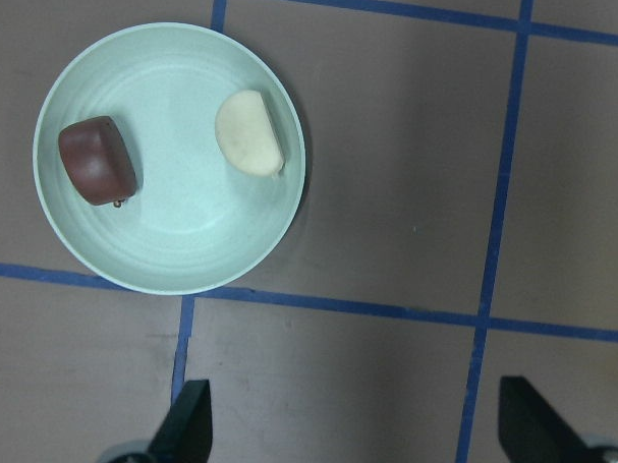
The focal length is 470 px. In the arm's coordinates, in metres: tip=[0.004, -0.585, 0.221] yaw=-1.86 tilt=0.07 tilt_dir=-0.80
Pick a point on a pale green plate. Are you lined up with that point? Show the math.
Pale green plate: pixel (201, 223)
Going straight down, the gripper lands at: (322, 278)
Error right in the picture: about -0.096 m
Error up in the picture: about 0.046 m
Picture right, in the arm's axes = (cos(yaw), sin(yaw)) = (cos(-1.86), sin(-1.86)) = (-0.285, -0.958)
Picture up, in the arm's axes = (-sin(yaw), cos(yaw)) = (0.958, -0.285)
Move = error right * picture right + error up * picture up = -0.096 * (-0.285, -0.958) + 0.046 * (0.958, -0.285) = (0.071, 0.079) m
New position = tip + move = (0.004, -0.585) + (0.071, 0.079) = (0.075, -0.506) m
Length of the move = sqrt(0.071^2 + 0.079^2) = 0.106 m
Lined up (within 0.02 m)? 0.106 >= 0.02, so no
